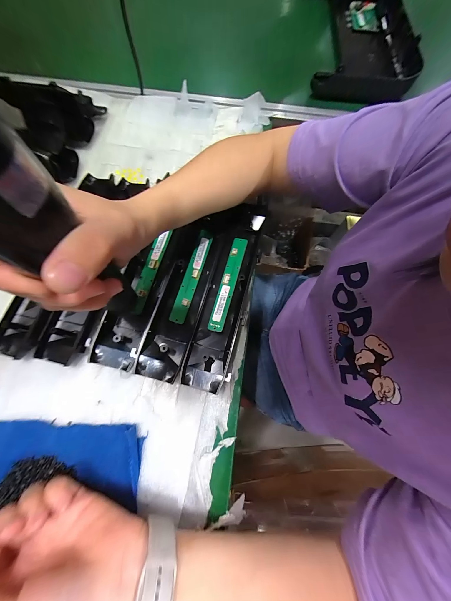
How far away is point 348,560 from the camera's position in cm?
20.5

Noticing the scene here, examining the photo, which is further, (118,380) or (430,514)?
(118,380)

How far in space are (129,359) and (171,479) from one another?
137mm

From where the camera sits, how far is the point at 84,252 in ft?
0.347

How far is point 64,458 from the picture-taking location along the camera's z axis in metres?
0.230

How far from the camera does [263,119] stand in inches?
16.15

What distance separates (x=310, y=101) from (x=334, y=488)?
2.919ft

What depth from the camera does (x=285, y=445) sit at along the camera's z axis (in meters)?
0.922

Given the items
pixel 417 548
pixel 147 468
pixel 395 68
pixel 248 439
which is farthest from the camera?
pixel 248 439

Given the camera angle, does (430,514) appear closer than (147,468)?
Yes

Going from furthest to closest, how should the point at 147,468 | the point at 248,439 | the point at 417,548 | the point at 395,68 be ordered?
the point at 248,439 → the point at 395,68 → the point at 147,468 → the point at 417,548

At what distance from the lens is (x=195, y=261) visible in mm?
302

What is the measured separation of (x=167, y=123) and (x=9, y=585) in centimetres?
56.8

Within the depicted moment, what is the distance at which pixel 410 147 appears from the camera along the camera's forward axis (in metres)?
0.184

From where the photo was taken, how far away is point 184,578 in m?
0.157

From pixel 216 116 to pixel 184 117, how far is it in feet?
0.197

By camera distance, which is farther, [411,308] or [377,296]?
[377,296]

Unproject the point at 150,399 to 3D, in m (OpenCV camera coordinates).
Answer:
(-0.087, 0.114, 0.254)

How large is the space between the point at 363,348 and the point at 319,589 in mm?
220

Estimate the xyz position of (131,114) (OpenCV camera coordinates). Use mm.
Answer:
(-169, -334, 398)

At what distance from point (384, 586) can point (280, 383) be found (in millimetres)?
262

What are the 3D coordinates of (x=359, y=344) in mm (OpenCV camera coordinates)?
(138, 45, 228)

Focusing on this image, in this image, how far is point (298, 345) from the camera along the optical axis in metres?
0.374
